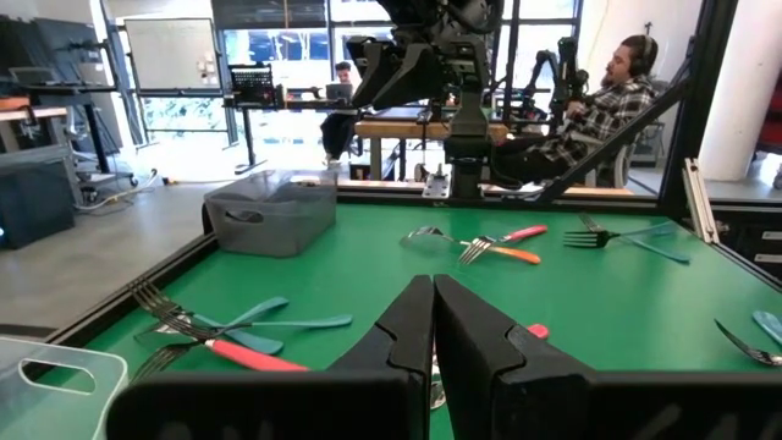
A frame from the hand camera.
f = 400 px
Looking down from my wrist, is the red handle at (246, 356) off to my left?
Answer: Yes
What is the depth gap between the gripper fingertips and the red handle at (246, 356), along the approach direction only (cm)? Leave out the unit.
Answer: 18.2
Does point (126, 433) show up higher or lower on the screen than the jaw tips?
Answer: Lower
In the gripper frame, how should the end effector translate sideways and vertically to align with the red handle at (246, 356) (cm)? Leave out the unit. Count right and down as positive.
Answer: (-13.8, 16.7)
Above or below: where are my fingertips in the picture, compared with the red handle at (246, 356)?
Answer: Above
